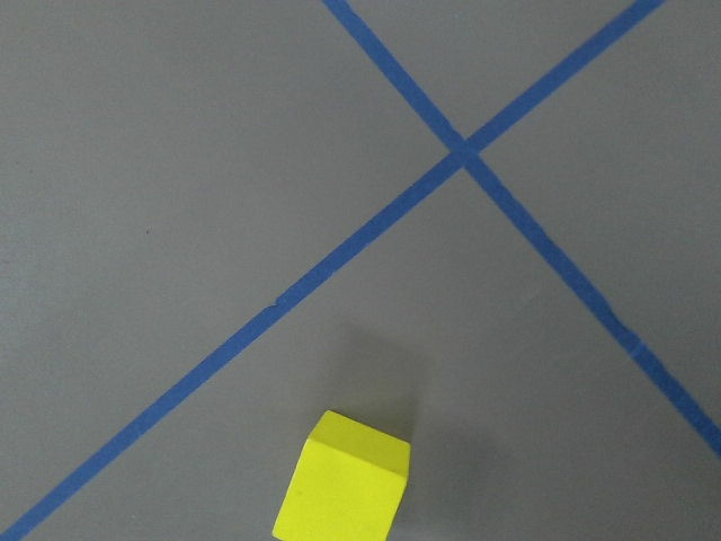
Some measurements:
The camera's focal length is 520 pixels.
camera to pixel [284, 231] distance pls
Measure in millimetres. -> I'd say 290 millimetres.
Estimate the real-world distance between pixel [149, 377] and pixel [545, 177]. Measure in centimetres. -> The distance is about 24 centimetres.
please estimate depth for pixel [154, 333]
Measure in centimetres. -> It's roughly 30 centimetres from the lens.
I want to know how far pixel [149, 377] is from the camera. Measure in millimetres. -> 298 millimetres, roughly.
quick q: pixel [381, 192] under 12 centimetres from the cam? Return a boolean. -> False
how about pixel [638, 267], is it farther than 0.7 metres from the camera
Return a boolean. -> False
